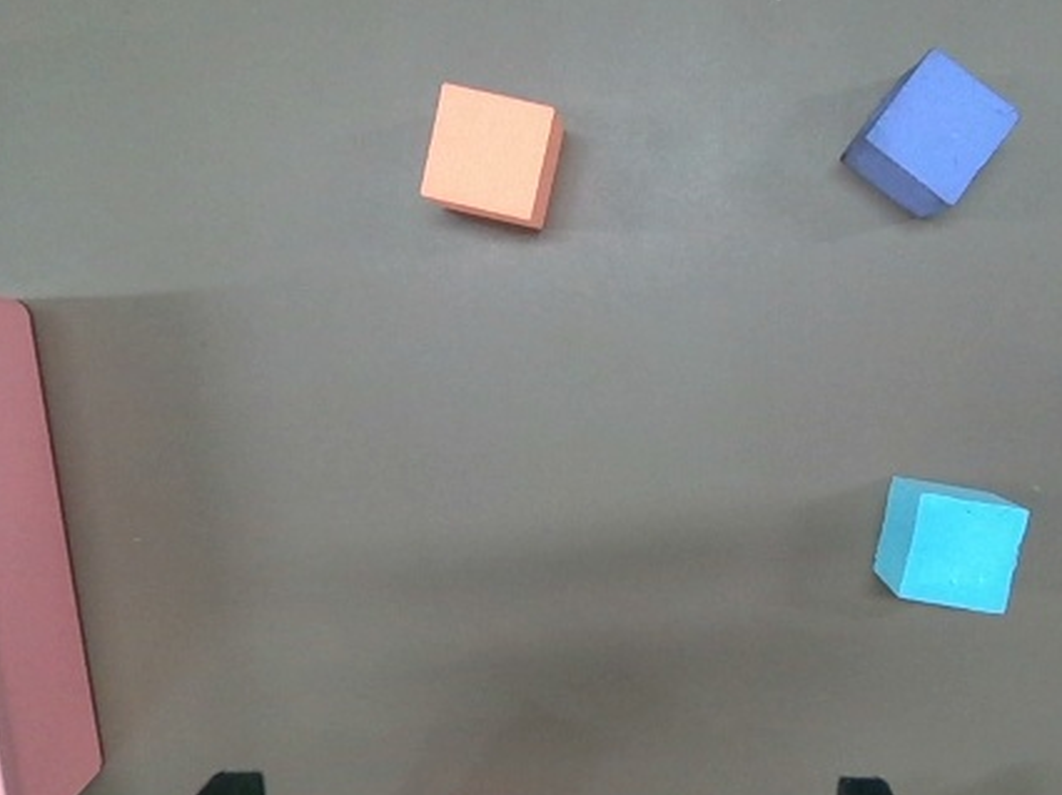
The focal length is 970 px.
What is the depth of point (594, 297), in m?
0.567
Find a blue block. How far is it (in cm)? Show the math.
Location: (933, 135)
Opposite edges: (888, 193), (974, 77)
Size in pixels = sqrt((974 - 888)^2 + (193 - 77)^2) = 144 px
Physical size ≈ 7.2 cm
Distance = focal length * physical size / size in pixels = 970 * 7.2 / 144 = 48.5 cm
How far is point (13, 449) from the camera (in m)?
0.536
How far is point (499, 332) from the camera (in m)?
0.570
